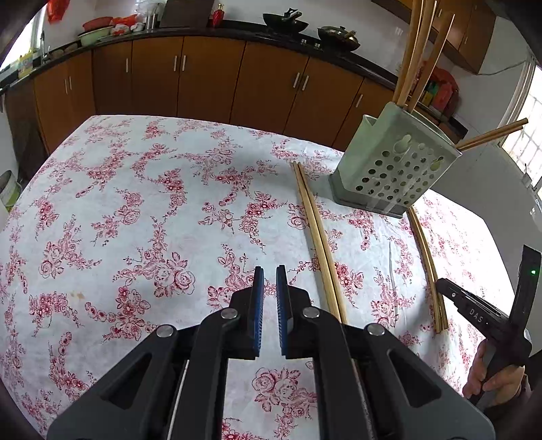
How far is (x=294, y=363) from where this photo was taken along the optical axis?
128 millimetres

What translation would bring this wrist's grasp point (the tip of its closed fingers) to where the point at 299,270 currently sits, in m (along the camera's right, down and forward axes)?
(0.026, 0.009, 0.049)

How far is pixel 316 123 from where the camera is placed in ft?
4.19

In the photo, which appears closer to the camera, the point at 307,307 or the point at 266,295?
the point at 307,307

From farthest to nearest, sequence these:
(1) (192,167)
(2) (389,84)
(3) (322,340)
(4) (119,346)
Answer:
1. (2) (389,84)
2. (1) (192,167)
3. (4) (119,346)
4. (3) (322,340)

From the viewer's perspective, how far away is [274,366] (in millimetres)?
123

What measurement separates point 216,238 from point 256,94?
123.0 cm

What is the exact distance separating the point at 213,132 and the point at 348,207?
0.691 ft

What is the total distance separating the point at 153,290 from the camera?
0.438 ft

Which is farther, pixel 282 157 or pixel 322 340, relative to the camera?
pixel 282 157

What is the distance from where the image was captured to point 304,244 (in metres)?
0.20

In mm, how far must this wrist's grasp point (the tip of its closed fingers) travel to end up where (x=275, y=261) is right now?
48

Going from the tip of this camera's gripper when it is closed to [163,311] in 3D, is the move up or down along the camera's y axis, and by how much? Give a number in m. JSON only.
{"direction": "down", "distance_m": 0.031}

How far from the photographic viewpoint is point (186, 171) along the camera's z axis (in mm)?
218

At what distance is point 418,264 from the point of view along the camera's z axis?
0.22 m

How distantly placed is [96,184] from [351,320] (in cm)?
29.5

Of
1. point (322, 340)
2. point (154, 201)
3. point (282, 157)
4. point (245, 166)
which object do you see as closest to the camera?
point (322, 340)

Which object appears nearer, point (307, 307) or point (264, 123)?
point (307, 307)

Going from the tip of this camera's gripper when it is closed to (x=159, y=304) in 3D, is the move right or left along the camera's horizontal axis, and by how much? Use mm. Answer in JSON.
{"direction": "left", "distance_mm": 81}

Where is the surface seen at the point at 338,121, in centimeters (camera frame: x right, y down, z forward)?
(46.1, -67.1, 125.3)

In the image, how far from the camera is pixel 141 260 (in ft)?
0.47

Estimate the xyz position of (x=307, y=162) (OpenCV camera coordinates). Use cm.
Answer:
(5.1, -8.0, 28.2)

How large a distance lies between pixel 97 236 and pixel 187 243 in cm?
9.0

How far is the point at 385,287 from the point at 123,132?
1.312ft

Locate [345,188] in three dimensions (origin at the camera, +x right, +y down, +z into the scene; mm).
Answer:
(89, -38, 236)

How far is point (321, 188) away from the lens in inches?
10.27

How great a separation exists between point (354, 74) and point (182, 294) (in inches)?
54.70
